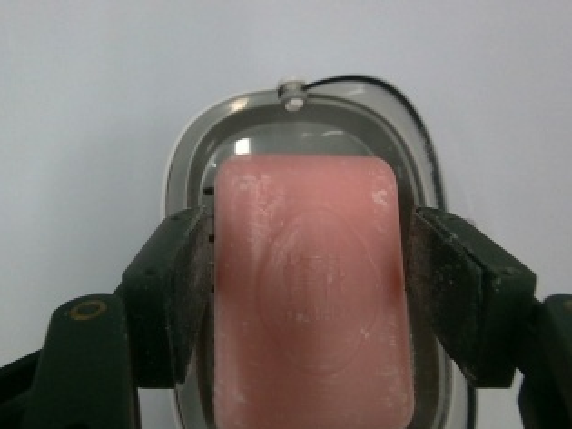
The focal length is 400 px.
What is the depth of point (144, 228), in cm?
17.2
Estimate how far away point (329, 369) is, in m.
0.087
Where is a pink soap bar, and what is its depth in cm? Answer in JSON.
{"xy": [315, 369], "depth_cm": 8.7}
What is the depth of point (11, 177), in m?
0.182
